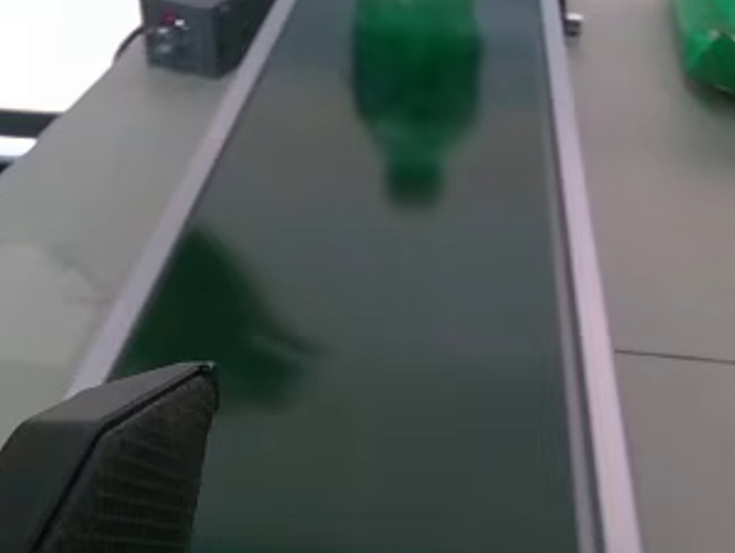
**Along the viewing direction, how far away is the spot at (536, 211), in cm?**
21.9 cm

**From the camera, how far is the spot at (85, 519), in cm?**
7.2 cm

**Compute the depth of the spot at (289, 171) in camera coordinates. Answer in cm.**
23.4 cm

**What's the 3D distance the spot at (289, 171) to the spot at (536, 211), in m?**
0.059 m

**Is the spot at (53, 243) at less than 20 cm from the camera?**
no

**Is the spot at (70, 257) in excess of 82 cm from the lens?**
no

